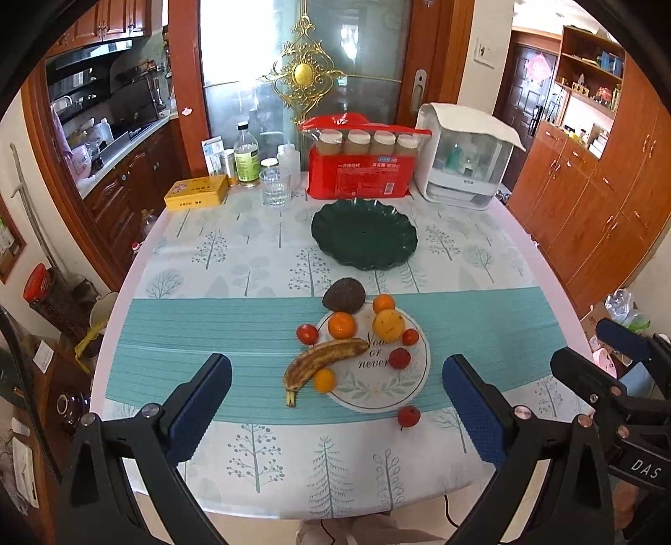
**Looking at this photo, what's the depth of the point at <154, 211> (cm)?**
153.1 centimeters.

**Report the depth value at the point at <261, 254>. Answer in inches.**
21.1 inches.

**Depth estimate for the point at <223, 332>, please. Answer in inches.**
16.4 inches.

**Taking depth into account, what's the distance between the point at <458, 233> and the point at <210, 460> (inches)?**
28.9 inches.

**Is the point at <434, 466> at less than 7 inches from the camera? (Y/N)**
N.

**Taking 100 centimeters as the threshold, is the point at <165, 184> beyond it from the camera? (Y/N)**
Y.

